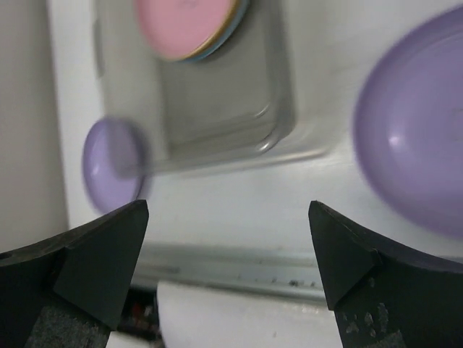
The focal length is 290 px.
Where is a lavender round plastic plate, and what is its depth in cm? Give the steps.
Position in the image: (409, 112)
Edges: (408, 35), (408, 217)
Apparent span = 217 − 35 = 182 px
True span ≈ 18.0 cm
Distance = focal length × true span / apparent span = 290 × 18.0 / 182 = 28.7 cm
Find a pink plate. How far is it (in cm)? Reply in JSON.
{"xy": [179, 28], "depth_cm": 41.7}
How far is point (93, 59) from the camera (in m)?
0.64
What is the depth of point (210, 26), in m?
0.38
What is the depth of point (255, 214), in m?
0.40
